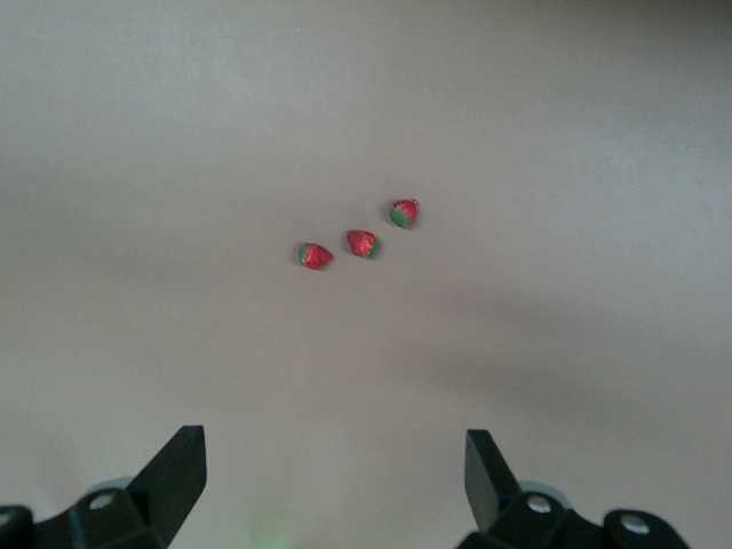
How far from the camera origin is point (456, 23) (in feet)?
1.594

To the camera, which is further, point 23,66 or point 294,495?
point 294,495

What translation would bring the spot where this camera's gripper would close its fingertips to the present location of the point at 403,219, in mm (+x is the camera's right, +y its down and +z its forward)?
(51, -126, 353)

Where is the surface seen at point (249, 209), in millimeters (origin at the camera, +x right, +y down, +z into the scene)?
(-147, -82, 545)

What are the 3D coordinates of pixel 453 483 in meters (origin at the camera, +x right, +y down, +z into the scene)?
(0.121, 0.295, 0.628)

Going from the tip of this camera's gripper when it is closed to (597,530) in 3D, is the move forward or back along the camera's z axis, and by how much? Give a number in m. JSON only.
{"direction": "back", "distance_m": 0.062}

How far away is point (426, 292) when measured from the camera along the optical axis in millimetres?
562

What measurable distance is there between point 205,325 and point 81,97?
0.310 m

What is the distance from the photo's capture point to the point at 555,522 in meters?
0.098

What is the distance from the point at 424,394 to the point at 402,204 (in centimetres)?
25.8

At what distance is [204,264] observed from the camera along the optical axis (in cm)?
56.4

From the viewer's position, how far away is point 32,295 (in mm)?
581

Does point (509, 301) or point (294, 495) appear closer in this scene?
point (509, 301)

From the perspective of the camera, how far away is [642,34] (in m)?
0.481

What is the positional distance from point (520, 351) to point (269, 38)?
48.8 centimetres

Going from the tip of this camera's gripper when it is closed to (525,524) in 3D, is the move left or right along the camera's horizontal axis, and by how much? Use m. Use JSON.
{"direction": "right", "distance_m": 0.046}

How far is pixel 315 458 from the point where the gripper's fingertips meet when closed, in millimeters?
508

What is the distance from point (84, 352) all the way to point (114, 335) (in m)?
0.054

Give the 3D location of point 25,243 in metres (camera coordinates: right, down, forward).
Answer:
(-0.442, -0.043, 0.565)

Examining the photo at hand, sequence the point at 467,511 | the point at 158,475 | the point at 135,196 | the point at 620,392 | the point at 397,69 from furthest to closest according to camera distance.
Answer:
1. the point at 467,511
2. the point at 620,392
3. the point at 135,196
4. the point at 397,69
5. the point at 158,475

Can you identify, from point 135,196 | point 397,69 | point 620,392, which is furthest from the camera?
point 620,392

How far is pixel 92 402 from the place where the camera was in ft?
2.026

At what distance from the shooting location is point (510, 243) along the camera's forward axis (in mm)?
543

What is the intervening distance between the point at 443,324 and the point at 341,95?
1.002 ft

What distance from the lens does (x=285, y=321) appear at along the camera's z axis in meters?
0.579

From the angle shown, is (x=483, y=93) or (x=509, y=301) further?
(x=509, y=301)

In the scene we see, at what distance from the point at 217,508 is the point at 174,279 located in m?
0.353
